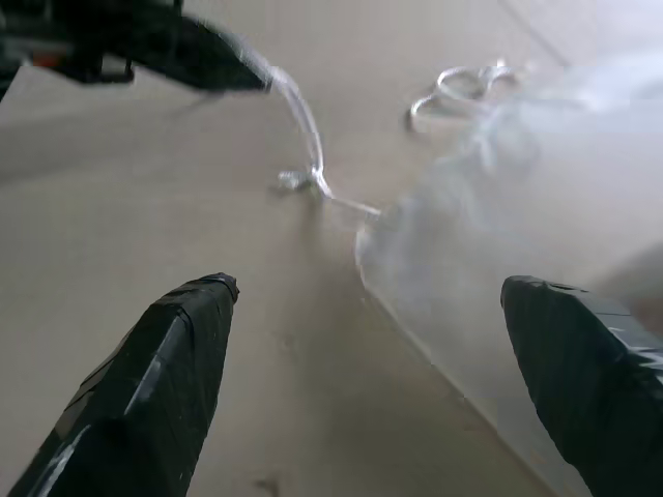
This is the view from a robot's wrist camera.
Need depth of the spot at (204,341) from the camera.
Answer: 7.8 centimeters.
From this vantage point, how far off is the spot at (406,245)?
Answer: 18.7 centimeters.
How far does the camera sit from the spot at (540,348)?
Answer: 8.3 centimeters.
